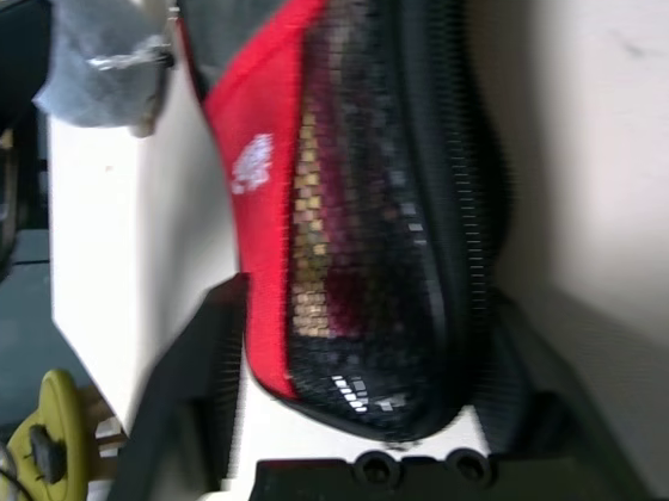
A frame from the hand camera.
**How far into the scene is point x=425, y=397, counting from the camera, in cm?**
About 10.4 centimeters.

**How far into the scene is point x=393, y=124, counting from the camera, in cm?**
About 10.0 centimeters.

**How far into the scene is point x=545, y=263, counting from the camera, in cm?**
About 11.0 centimeters.

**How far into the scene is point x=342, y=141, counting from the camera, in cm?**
About 12.1 centimeters.

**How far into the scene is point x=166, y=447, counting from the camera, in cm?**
About 7.0 centimeters.

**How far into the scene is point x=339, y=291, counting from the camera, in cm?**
About 12.0 centimeters.

